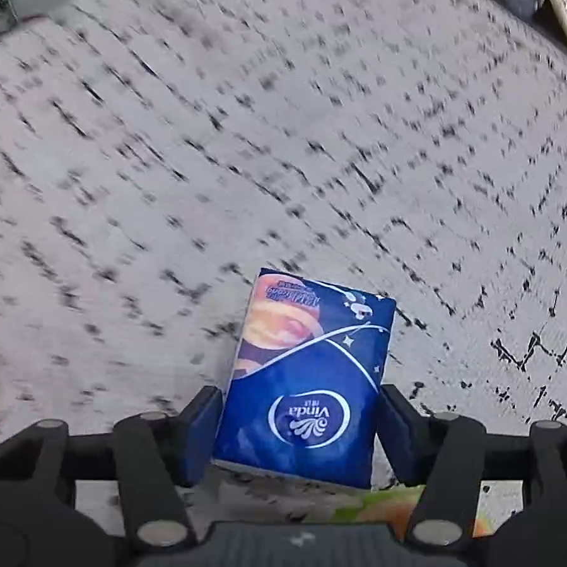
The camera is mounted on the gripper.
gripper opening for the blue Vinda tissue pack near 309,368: 1.7 inches.
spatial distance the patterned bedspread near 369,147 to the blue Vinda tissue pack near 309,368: 6.6 inches.
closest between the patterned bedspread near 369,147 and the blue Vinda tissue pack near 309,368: The blue Vinda tissue pack.
